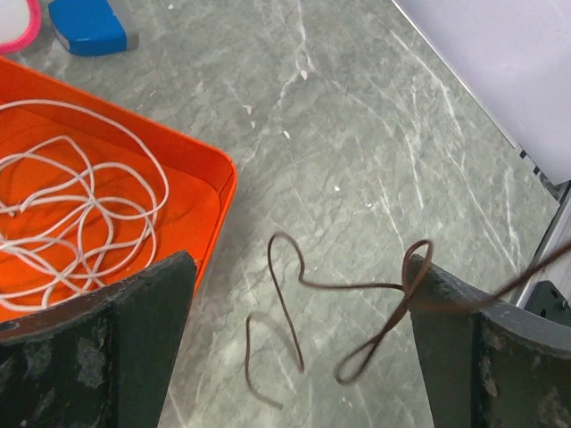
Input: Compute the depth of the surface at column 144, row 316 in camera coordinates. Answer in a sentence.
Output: The distance between the lens and the surface at column 144, row 316 is 10.8 cm.
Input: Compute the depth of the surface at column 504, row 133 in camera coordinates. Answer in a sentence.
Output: The distance between the lens and the surface at column 504, row 133 is 50.1 cm.
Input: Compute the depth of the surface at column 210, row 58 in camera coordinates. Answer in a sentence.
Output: The distance between the lens and the surface at column 210, row 58 is 34.9 cm.
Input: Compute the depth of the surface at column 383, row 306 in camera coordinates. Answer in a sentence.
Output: The distance between the lens and the surface at column 383, row 306 is 33.0 cm.
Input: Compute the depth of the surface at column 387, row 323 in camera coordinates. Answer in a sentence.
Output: The distance between the lens and the surface at column 387, row 323 is 31.7 cm.
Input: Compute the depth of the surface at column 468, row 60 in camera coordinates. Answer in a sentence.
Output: The distance between the lens and the surface at column 468, row 60 is 50.8 cm.
